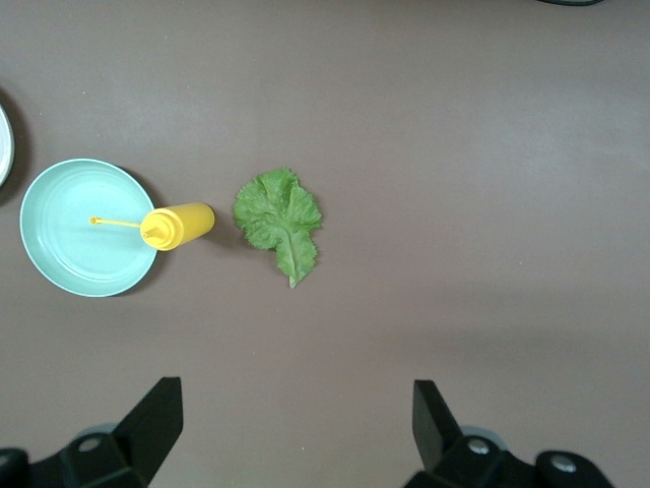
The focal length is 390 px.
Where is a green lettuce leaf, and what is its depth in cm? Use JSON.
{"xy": [276, 212], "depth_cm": 56.3}
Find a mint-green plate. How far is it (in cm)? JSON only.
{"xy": [88, 259], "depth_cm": 58.3}
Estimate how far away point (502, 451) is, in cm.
10.3
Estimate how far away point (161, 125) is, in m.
0.556
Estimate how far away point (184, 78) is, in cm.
54.5
